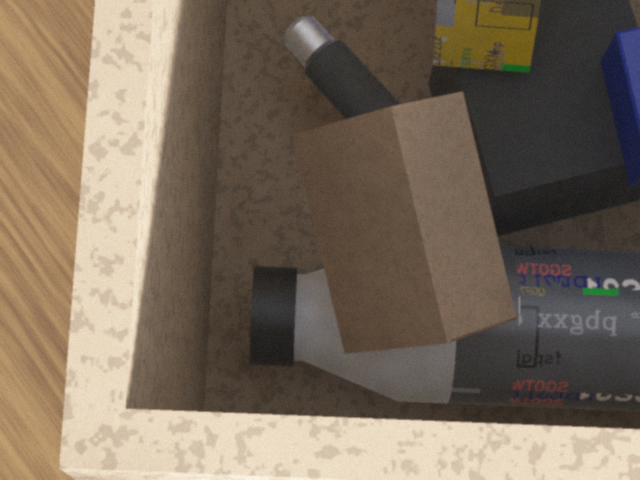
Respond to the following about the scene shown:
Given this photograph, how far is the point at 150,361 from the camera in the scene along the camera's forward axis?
1.058 ft

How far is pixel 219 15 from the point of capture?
19.50 inches

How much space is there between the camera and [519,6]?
0.43 metres

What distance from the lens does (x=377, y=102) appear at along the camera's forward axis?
1.589ft

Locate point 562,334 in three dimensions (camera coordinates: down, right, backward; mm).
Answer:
(27, 70, -458)

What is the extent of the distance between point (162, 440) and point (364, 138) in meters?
0.15

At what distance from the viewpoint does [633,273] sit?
0.47 meters

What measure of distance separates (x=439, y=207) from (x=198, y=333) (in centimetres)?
8.9

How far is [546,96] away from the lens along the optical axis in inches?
18.37

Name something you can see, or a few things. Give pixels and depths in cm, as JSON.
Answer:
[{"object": "box", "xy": [405, 226], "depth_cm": 41.1}, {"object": "block", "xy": [549, 120], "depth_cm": 46.5}]

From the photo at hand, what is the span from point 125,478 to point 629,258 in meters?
0.22

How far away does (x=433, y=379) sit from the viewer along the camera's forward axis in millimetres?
464

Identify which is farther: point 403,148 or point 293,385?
point 293,385

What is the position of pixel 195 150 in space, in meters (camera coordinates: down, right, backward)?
(-0.024, -0.033, -0.419)

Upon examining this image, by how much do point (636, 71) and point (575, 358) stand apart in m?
0.09

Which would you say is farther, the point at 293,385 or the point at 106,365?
the point at 293,385

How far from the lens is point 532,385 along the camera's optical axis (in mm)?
464

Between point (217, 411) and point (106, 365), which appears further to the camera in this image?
point (217, 411)
